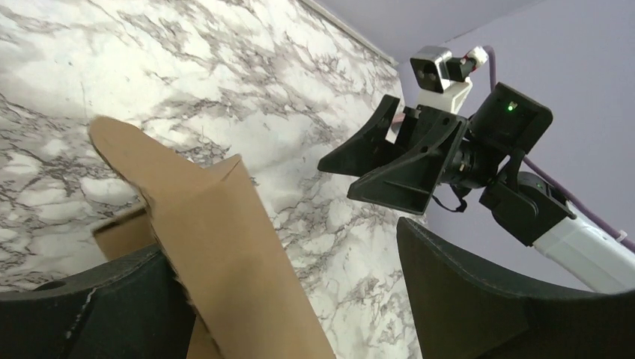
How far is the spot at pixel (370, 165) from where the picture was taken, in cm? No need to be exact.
Depth: 38cm.
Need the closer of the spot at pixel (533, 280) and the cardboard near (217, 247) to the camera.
That would be the spot at pixel (533, 280).
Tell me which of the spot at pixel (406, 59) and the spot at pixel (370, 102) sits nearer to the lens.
The spot at pixel (370, 102) is closer to the camera.
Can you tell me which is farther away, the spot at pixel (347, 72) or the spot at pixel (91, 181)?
I think the spot at pixel (347, 72).
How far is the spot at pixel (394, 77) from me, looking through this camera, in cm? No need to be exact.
It's roughly 85cm from the lens.
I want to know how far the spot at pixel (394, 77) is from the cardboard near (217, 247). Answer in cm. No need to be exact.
About 82cm, straight-line.
